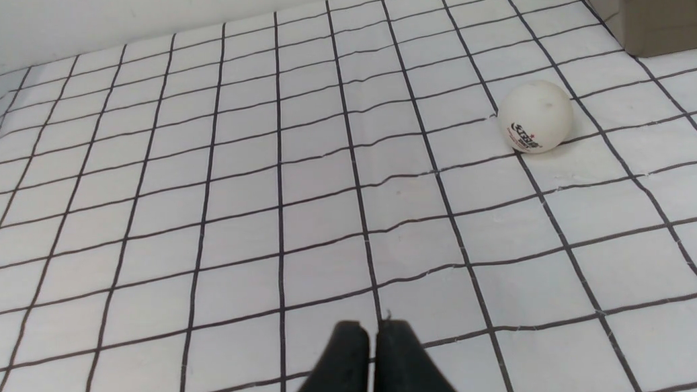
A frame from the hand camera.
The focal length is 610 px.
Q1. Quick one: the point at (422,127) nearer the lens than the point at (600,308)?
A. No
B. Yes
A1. A

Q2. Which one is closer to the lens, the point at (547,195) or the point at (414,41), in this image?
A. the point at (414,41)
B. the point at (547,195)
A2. B

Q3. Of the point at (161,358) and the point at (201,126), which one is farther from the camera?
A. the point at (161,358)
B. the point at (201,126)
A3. B

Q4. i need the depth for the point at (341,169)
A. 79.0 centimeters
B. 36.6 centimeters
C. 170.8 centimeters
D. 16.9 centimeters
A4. B

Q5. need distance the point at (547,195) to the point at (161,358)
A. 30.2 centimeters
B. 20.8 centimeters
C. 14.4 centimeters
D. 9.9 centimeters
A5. B

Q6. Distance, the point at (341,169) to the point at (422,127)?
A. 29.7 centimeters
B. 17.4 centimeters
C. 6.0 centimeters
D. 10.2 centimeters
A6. C

